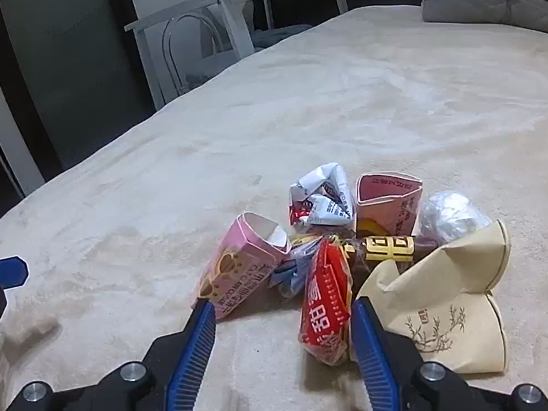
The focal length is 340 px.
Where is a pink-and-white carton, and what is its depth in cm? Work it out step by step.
Position in the image: (255, 244)
Endpoints: (219, 246), (261, 282)
Apparent size = sqrt((261 - 219)^2 + (282 - 246)^2) = 55 px
Actual size: about 3.0 cm
Distance = focal length * actual size / apparent size = 340 * 3.0 / 55 = 18.5 cm
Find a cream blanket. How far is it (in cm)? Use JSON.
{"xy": [496, 95], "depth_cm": 36.9}
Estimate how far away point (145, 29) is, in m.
1.17
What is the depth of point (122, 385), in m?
0.07
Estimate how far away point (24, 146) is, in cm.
100.9
